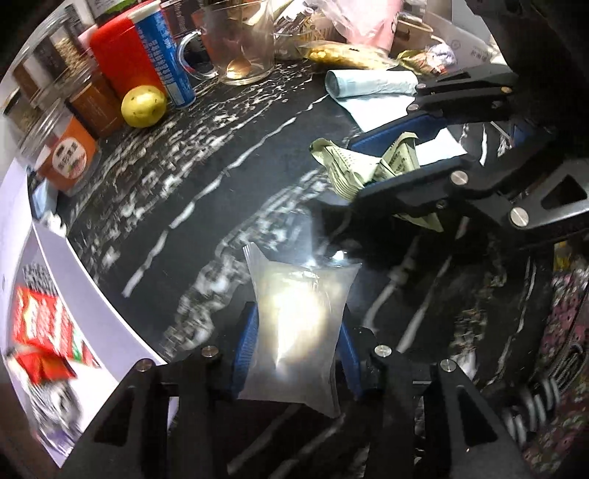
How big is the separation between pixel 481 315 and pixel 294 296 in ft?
0.505

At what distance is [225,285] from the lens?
5.68 inches

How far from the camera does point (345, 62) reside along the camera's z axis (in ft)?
0.578

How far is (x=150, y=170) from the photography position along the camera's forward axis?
0.179m

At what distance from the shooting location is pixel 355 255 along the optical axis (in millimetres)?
147

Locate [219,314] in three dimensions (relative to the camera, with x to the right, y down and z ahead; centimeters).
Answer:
(-4.9, 4.2, 13.9)

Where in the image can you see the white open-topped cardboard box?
[92,306]

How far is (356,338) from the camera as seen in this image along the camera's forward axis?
0.282 feet

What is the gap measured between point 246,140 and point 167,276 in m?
0.132

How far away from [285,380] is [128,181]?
0.228 m

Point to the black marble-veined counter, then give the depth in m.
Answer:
(206, 177), 0.172 m

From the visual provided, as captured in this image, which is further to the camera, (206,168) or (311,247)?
(206,168)

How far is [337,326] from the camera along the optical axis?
100mm

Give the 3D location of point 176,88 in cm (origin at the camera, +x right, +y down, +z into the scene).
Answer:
(-12.8, -17.7, 17.7)

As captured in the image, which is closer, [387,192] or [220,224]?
[387,192]

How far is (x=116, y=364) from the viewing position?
12.3 cm

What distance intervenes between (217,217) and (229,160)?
0.054 metres

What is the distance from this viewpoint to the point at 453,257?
14.4 cm
